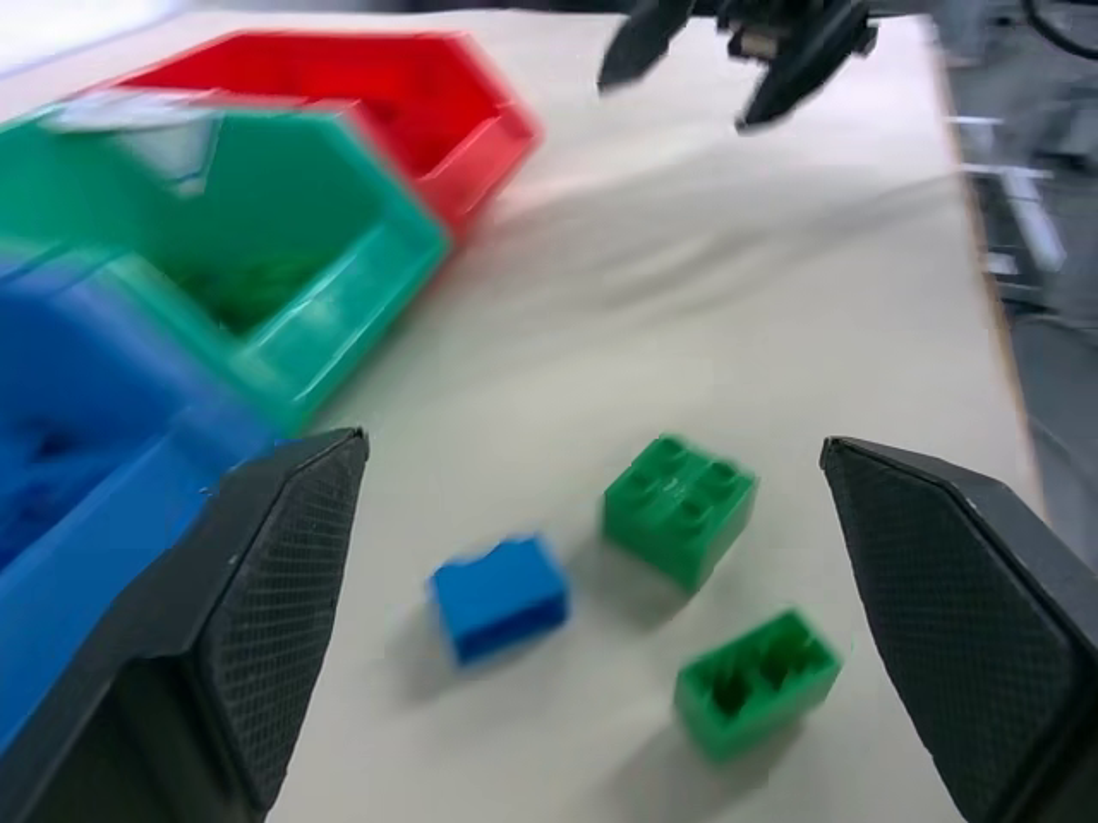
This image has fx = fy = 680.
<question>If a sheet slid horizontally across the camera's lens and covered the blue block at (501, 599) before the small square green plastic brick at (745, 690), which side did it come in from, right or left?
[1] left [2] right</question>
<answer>1</answer>
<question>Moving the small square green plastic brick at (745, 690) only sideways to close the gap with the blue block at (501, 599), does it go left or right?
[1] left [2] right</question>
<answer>1</answer>
